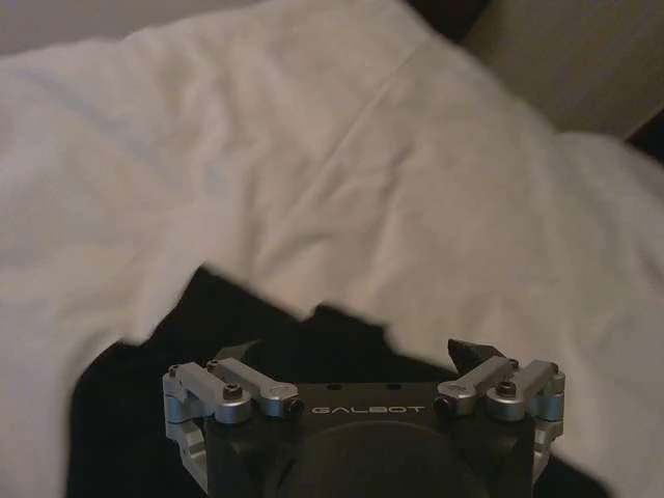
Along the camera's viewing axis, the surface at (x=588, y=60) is 2927 millimetres out.
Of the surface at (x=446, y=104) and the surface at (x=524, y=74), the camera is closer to the surface at (x=446, y=104).
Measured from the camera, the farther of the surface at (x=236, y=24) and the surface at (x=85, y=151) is the surface at (x=236, y=24).
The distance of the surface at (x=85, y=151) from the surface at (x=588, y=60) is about 3561 millimetres.
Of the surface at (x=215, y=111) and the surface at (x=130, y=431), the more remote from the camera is the surface at (x=215, y=111).
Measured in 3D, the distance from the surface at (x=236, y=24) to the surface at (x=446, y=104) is 483 millimetres.
